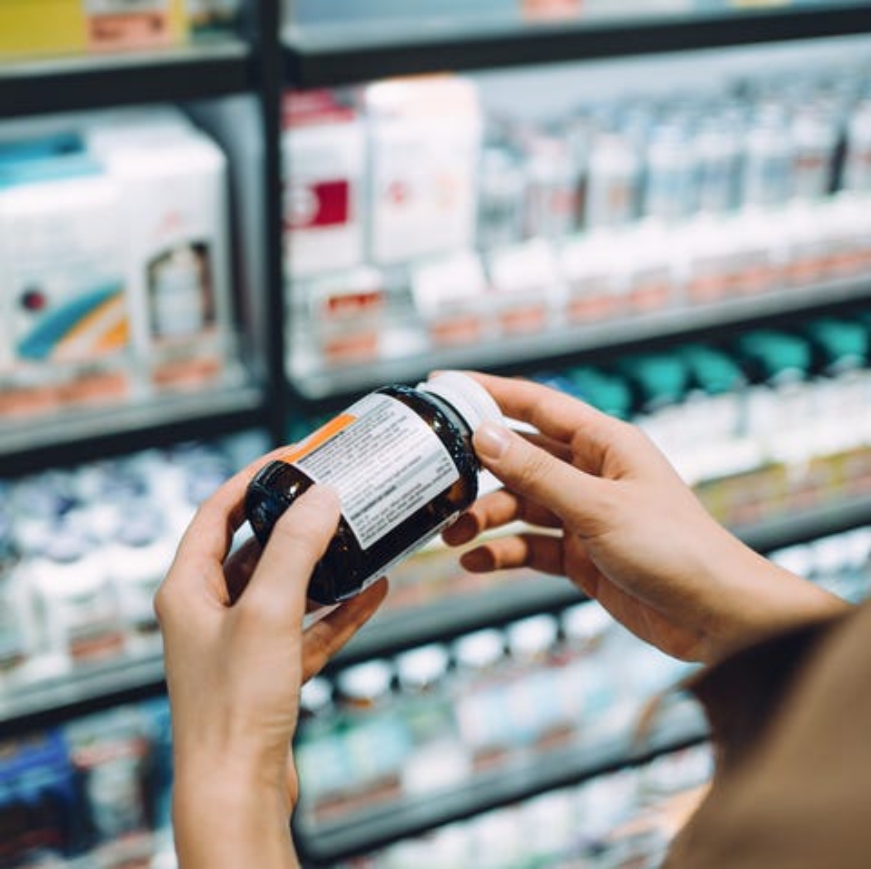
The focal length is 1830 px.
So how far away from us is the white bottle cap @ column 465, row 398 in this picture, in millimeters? Roughly 858mm
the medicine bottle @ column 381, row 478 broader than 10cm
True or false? False
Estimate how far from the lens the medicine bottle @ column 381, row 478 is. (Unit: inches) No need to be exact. Roughly 32in
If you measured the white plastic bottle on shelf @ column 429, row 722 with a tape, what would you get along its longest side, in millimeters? Roughly 101mm
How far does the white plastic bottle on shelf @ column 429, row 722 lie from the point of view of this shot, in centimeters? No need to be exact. Roughly 127cm
